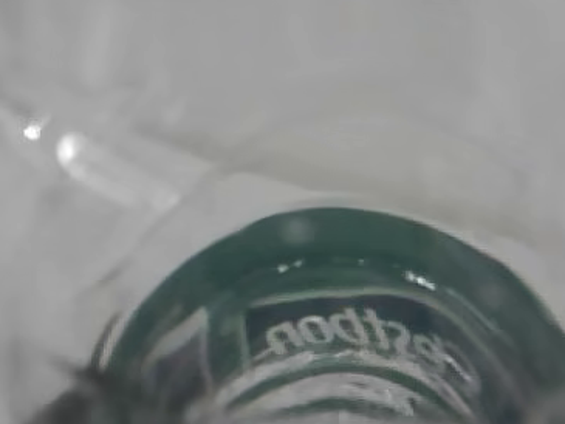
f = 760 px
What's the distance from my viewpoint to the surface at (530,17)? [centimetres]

35.6 cm

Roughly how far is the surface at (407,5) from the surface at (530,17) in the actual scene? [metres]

0.060 m

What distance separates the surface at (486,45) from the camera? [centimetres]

36.6 cm

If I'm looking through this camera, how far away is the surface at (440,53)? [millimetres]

373 mm

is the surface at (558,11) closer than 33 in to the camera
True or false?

true

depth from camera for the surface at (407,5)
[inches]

14.5 in

